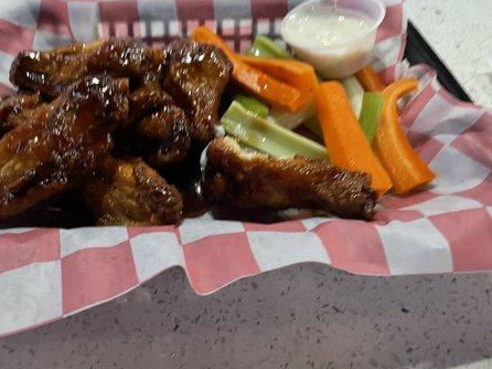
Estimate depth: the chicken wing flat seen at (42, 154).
44.1 cm
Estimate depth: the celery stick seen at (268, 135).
49.9 cm
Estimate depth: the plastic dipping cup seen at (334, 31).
54.2 cm
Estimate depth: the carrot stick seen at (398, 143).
49.3 cm
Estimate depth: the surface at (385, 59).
55.3 cm
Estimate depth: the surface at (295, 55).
54.6 cm
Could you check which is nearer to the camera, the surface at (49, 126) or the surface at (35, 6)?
the surface at (49, 126)
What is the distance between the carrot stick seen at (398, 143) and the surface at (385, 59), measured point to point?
7.9 cm
